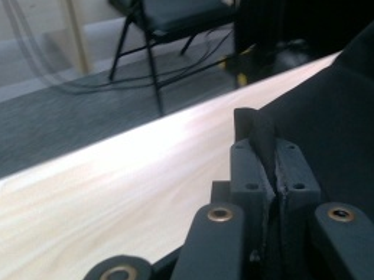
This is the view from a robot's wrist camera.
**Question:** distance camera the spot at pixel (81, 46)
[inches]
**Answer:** It's roughly 55.9 in from the lens.

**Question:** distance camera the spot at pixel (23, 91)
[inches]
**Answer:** It's roughly 55.6 in from the lens.

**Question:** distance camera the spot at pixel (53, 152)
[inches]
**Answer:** It's roughly 48.0 in from the lens.

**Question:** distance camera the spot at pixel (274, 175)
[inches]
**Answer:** It's roughly 3.4 in from the lens.

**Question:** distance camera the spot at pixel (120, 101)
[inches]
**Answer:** It's roughly 56.2 in from the lens.

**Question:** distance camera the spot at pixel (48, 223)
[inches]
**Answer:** It's roughly 11.8 in from the lens.

